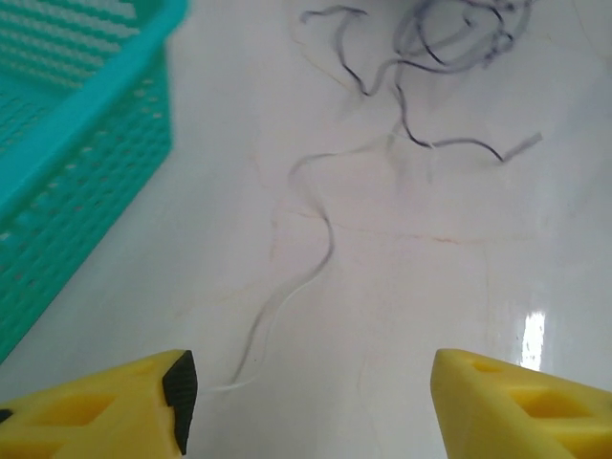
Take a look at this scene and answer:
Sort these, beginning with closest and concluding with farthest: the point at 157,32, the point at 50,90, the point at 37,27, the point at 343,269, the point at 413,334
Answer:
1. the point at 157,32
2. the point at 413,334
3. the point at 343,269
4. the point at 37,27
5. the point at 50,90

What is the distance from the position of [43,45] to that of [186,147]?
0.411ft

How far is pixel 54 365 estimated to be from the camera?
0.671 ft

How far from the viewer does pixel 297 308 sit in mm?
217

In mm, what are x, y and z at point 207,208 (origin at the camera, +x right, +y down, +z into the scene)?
(-66, -13, 253)

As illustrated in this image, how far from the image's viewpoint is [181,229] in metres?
0.245

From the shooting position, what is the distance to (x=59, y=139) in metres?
0.147

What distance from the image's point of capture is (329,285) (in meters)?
0.223

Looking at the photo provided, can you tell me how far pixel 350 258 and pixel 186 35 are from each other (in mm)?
270

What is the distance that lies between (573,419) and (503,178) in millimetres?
228

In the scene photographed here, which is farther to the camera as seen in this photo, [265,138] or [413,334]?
[265,138]

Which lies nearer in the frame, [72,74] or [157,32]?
[157,32]

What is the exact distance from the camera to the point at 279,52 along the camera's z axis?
33.3 centimetres

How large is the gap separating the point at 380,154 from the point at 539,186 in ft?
0.361

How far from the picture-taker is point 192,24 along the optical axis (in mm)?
358

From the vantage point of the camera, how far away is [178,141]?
11.16 inches

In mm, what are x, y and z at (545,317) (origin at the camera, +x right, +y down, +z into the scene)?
(134, 50, 209)
